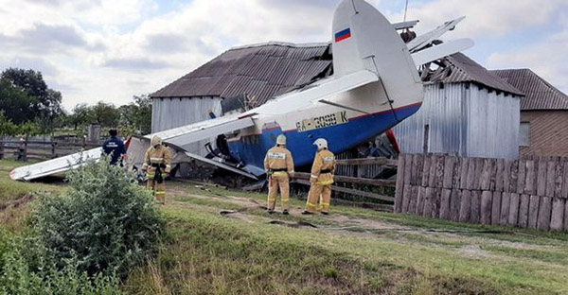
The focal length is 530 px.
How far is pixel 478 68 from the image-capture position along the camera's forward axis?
890 inches

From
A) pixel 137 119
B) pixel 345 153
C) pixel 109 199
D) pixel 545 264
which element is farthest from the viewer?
pixel 137 119

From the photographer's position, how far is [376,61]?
15.1 meters

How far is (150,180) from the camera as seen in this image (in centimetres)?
1302

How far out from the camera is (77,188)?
9.74 meters

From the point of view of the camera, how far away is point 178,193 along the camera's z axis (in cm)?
1630

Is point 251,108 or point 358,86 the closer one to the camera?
point 358,86

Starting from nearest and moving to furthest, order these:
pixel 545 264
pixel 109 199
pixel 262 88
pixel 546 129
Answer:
pixel 545 264 → pixel 109 199 → pixel 262 88 → pixel 546 129

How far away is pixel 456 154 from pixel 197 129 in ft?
30.6

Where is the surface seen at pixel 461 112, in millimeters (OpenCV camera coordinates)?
(6367, -1273, 19156)

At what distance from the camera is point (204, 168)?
2128 cm

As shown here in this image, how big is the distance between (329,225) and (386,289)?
4.39 metres

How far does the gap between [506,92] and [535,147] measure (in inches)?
522

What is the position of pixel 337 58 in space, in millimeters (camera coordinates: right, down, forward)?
(1621, -2712, 16188)

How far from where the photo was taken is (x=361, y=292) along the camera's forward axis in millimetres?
6766

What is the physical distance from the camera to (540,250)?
8812mm

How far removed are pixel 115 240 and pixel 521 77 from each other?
36324mm

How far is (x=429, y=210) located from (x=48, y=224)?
852 centimetres

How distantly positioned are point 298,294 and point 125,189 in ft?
13.7

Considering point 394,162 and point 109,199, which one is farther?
point 394,162

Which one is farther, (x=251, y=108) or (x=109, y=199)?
(x=251, y=108)

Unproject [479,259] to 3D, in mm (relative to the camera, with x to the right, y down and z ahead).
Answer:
(2862, 1643, 7820)

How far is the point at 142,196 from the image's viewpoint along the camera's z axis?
9.80 meters
